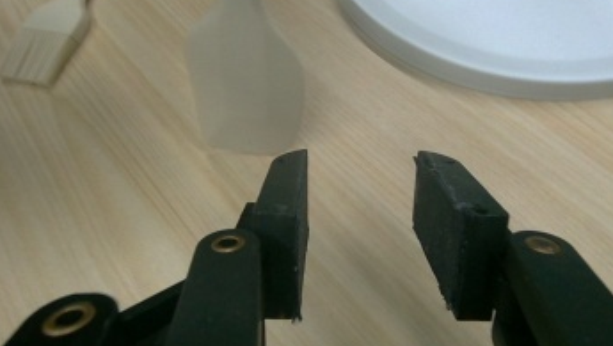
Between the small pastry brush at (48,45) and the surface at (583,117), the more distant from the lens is the small pastry brush at (48,45).
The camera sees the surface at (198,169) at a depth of 16.6 cm.
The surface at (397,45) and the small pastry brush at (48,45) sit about 17.3 cm from each other.
